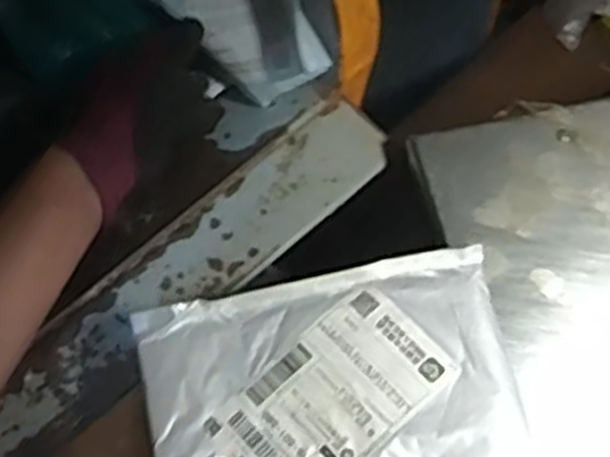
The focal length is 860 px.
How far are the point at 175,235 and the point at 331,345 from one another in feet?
0.529

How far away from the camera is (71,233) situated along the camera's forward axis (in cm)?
49.8

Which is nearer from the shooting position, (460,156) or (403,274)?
(403,274)

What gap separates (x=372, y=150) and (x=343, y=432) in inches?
9.23

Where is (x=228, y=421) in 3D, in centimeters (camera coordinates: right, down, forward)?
(-4.3, 10.7, 47.2)

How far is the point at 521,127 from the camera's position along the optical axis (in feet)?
1.999

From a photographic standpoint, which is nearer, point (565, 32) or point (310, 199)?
point (310, 199)

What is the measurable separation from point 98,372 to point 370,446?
0.196 m

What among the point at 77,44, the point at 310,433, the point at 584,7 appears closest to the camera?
the point at 310,433

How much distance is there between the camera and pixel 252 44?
62.1cm

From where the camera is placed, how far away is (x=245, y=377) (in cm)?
48.1

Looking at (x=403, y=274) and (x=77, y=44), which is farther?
(x=77, y=44)

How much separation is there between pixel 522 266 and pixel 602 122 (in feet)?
0.399

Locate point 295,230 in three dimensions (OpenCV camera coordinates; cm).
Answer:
(-0.8, 0.2, 60.5)

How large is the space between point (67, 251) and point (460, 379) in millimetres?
235

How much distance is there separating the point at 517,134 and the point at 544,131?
0.019 m

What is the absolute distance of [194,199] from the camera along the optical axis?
2.003 feet

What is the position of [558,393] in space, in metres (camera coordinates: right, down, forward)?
(0.156, 0.103, 0.548)

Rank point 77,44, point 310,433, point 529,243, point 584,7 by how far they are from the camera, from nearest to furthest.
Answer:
point 310,433 → point 529,243 → point 77,44 → point 584,7

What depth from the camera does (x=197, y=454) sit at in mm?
464

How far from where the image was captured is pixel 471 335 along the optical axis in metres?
0.483

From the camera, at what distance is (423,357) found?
482mm

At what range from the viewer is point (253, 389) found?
1.573 ft
